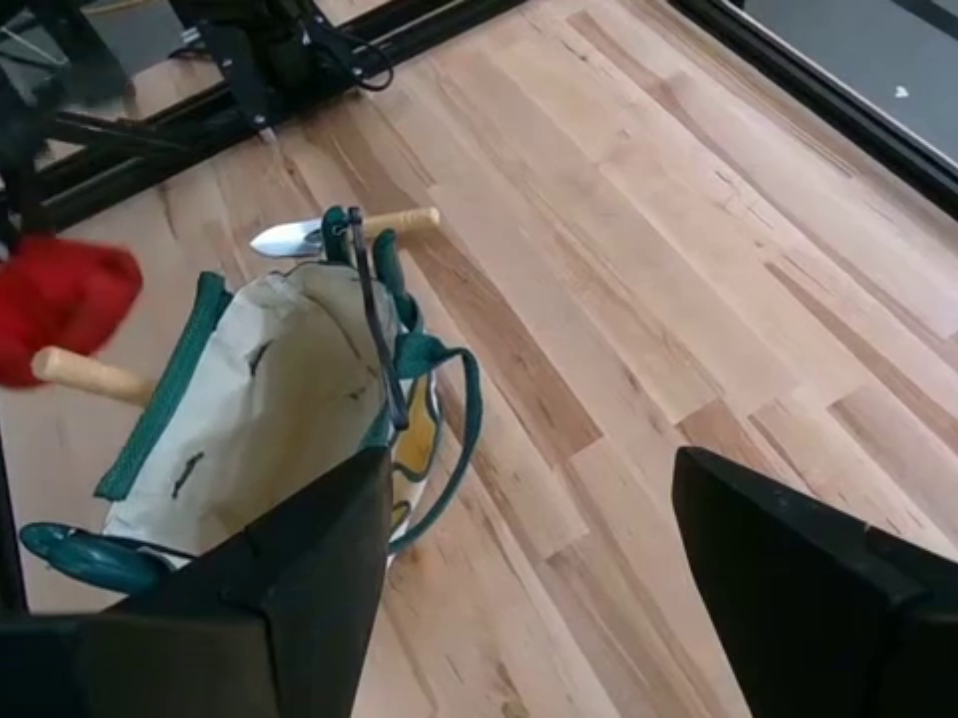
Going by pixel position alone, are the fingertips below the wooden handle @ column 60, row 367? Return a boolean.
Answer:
True.
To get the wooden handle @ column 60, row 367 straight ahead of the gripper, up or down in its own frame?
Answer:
It's down in the gripper's frame.
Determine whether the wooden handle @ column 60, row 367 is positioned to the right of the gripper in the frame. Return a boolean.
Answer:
false
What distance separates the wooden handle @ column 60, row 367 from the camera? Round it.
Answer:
I'd estimate 31 centimeters.
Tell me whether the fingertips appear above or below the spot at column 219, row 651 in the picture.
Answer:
The fingertips appear above the spot at column 219, row 651 in the picture.
